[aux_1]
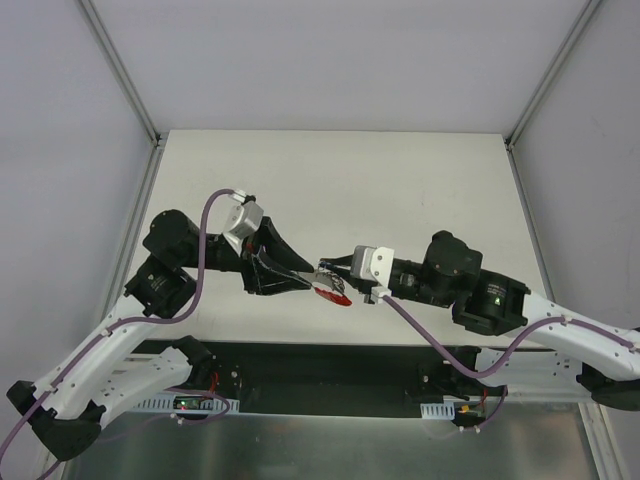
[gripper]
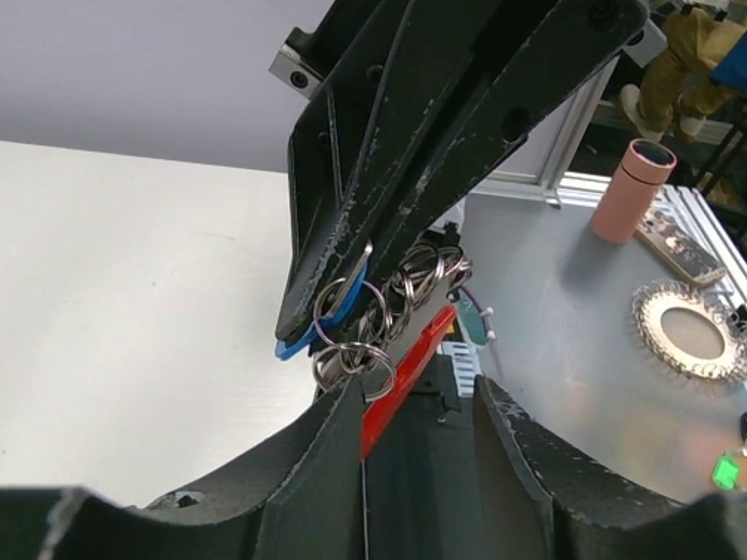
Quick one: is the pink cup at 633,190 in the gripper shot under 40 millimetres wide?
nope

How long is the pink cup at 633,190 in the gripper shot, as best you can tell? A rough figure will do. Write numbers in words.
one hundred forty-six millimetres

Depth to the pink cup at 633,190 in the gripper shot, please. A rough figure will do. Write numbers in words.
seven hundred seventy-seven millimetres

